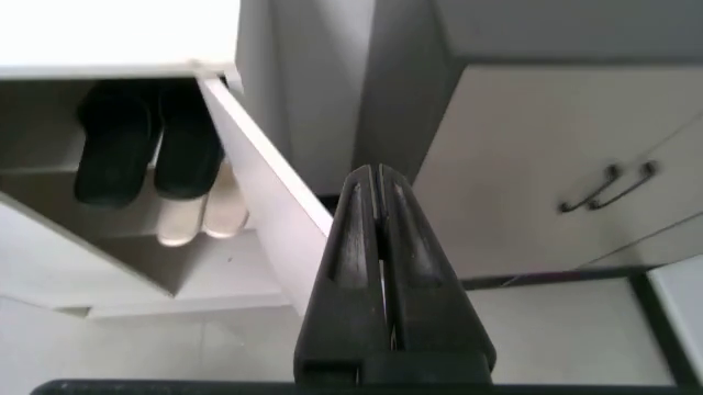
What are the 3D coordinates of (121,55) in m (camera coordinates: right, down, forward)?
(-0.196, -0.121, 0.306)

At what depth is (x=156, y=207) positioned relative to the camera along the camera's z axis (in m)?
0.679

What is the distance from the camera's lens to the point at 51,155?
50.2cm

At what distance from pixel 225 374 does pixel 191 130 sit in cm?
67.0

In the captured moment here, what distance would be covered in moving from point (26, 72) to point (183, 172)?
0.653ft

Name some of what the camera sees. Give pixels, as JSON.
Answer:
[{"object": "door", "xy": [265, 188]}]

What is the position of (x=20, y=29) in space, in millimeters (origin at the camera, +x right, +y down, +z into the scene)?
(-294, -150, 319)

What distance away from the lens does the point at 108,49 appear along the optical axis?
309mm

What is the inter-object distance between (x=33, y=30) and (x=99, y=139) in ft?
0.622

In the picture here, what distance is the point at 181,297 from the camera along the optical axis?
84.7 cm

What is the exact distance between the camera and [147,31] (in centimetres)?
32.3

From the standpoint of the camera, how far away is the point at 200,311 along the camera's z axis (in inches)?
36.74

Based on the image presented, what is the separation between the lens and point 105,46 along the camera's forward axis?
0.311m

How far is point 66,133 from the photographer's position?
1.710ft
